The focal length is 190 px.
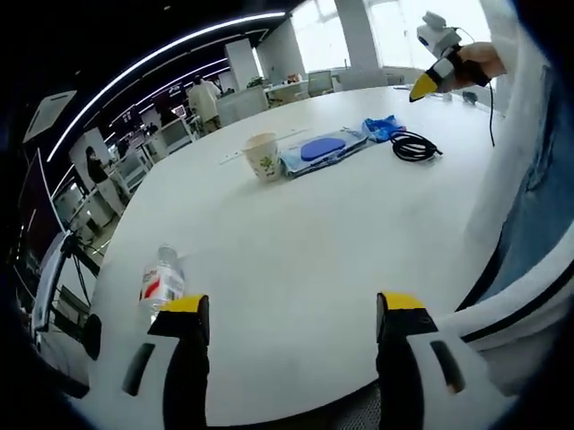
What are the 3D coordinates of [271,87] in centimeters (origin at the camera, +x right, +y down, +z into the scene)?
(-44.0, -254.1, 320.9)

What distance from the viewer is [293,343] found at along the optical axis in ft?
0.487

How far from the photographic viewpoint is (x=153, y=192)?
546 mm

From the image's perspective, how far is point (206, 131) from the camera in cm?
255.5

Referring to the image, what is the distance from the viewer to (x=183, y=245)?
0.949ft

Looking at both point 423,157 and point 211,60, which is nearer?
point 423,157

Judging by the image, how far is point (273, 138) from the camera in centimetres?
34.0

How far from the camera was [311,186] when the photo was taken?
32.4 centimetres

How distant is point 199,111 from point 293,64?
3215 millimetres

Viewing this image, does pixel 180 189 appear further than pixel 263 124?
No

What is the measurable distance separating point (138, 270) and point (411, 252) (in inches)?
17.96

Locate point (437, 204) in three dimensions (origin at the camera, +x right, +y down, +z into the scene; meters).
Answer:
(0.215, -0.012, 0.222)

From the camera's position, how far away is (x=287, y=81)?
312.9 centimetres

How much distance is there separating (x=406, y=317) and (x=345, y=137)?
1.380 ft

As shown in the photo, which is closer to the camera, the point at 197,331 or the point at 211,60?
the point at 197,331

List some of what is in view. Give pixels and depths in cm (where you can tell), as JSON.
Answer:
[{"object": "blue packet", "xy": [383, 127], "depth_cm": 42.9}, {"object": "blue lid", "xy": [321, 150], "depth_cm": 38.9}, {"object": "red label", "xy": [159, 278], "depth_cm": 17.4}, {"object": "coiled black cable", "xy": [411, 146]}, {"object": "white round table", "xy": [296, 242], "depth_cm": 24.1}, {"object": "paper cup", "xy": [261, 155], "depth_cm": 32.6}]

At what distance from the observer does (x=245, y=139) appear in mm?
645

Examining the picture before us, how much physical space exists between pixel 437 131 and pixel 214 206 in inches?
24.77
